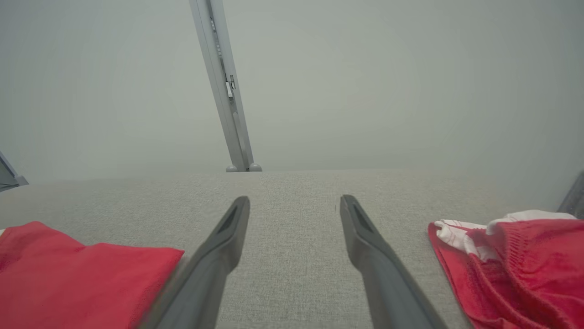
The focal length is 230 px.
What's the range from the camera to the spot at (510, 232) (cm)? Number only.
=> 17.3
Which has the lower depth value, the spot at (385, 284) or the spot at (398, 24)?
=> spot at (385, 284)
What's the distance from my viewpoint to the spot at (372, 18) (cm)? Number only.
=> 49.8
Not the pixel distance, the real one: how far is the spot at (398, 24) from the spot at (385, 284) (cm)? Number only.
=> 61.4
Which has the larger depth value, the spot at (180, 129) or the spot at (451, 299)?
=> spot at (180, 129)
Give an estimate of the distance between the spot at (510, 232) and the spot at (180, 129). Report lengths in cm. Number only.
=> 75.8
What's the depth to the spot at (310, 206) (cm)? Number only.
=> 30.6
